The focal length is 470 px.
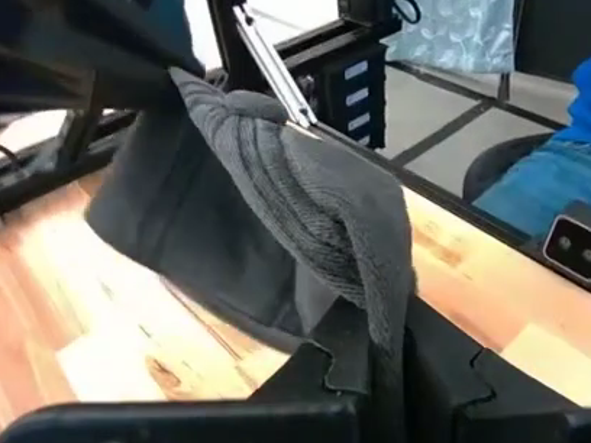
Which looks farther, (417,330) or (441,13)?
(441,13)

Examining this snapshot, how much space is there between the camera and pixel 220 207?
0.179 meters

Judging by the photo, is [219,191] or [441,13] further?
[441,13]

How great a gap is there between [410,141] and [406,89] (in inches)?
18.70

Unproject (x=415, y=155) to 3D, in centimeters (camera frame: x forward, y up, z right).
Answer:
(186.9, 26.8, 48.7)

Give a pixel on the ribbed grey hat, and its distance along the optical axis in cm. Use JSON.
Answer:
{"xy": [274, 212], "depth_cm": 10.3}

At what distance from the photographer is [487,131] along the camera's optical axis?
1.924 meters

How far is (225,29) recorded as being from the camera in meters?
0.550

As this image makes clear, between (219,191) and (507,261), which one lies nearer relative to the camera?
(219,191)

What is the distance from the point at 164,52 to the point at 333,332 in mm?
140

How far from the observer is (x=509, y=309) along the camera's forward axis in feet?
1.075

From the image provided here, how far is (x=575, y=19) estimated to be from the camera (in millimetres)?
1871

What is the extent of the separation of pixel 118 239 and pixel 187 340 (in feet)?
0.579

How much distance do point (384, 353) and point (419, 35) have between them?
2.579 metres

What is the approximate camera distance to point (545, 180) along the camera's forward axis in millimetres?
570

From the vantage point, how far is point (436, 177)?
68.63 inches

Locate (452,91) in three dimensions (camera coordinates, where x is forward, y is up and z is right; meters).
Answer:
(2.215, 0.630, 0.764)

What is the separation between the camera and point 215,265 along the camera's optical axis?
0.178 meters
